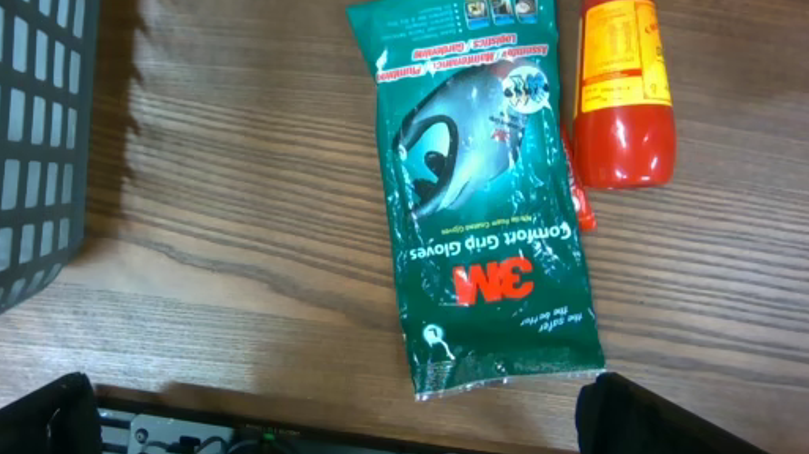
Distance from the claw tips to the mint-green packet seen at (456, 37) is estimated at 29.9 centimetres.
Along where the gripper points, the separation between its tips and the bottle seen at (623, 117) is 24.8 centimetres.
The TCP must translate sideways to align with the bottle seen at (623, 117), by 17.5 centimetres to the right.
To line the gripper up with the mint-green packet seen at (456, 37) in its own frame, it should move 7.3 centimetres to the right and 3.2 centimetres up.
